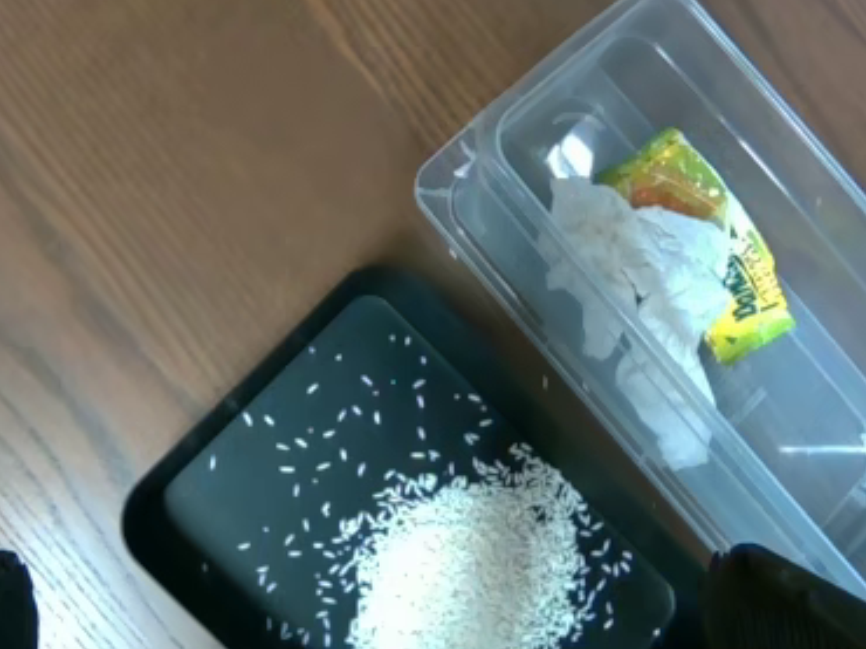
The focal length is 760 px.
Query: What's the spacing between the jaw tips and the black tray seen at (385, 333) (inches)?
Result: 12.5
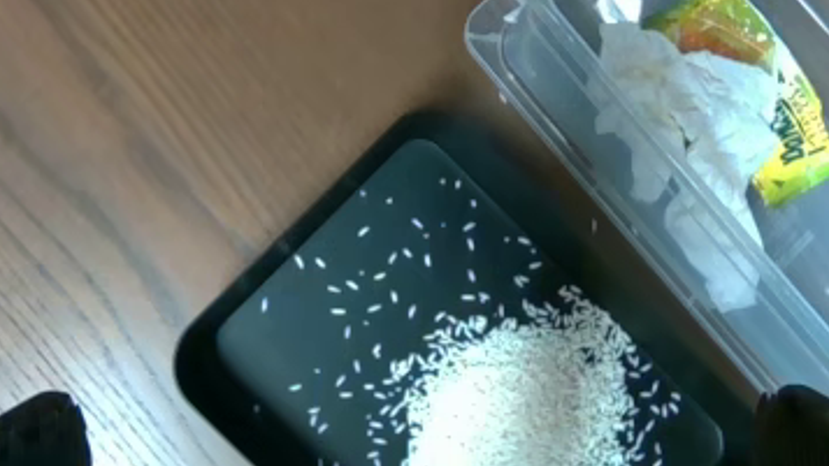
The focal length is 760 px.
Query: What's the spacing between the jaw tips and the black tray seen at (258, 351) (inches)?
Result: 12.3
